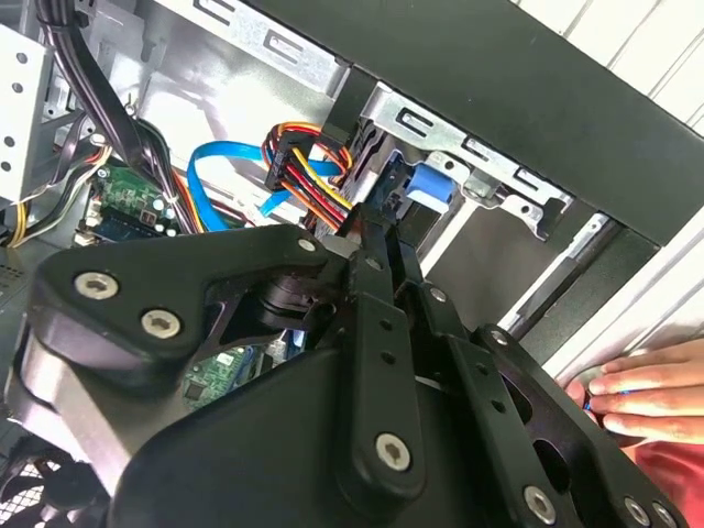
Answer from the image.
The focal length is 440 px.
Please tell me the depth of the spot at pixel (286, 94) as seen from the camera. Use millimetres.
298 millimetres or so.
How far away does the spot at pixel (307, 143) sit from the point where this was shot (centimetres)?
The depth is 18.1 centimetres.
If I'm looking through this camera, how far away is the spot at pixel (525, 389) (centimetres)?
10.6 centimetres or so.
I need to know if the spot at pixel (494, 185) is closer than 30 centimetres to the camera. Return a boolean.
true
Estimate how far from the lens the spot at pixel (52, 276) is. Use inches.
I'd estimate 2.6 inches.
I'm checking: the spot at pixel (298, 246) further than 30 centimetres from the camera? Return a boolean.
false
